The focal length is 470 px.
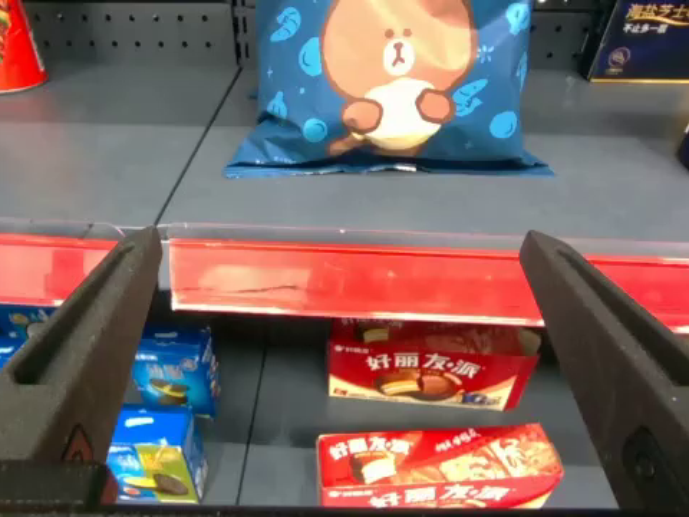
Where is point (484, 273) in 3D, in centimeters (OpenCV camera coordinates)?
(8.0, 0.9, 27.6)

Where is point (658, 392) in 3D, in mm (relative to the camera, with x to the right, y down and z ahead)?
(50, 22, 79)

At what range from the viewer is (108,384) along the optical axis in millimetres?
85

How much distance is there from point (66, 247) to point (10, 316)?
39.8 cm

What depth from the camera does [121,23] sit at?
46.2 centimetres

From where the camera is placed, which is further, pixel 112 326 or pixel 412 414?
pixel 412 414

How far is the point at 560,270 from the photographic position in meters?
0.109

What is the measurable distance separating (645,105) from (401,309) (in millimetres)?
339

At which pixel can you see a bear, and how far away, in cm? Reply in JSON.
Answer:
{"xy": [385, 86], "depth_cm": 29.1}

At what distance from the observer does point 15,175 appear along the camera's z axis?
0.310 m

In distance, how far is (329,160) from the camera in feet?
1.060

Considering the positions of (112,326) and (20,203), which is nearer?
(112,326)

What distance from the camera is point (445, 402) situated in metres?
0.698

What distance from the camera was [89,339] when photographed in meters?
0.080

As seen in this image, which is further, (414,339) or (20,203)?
(414,339)

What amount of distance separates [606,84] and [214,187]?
416 mm

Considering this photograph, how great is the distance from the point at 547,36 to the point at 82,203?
47.8 centimetres

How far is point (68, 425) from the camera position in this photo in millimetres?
70
